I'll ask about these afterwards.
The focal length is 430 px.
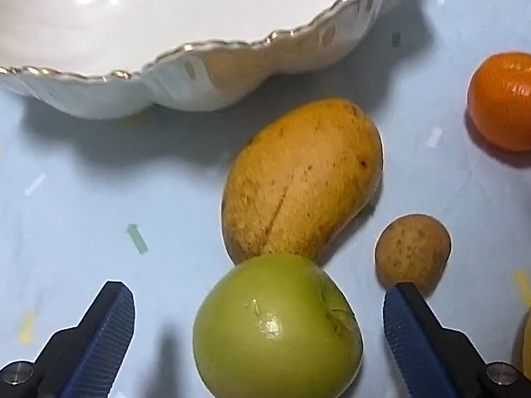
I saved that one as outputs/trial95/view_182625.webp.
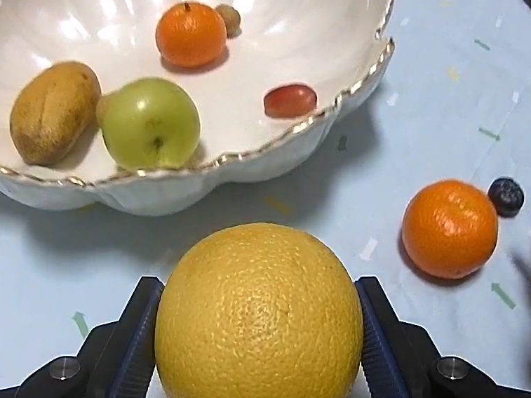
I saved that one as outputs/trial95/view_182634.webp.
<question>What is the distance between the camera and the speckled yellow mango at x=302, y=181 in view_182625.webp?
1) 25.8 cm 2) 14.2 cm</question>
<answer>2</answer>
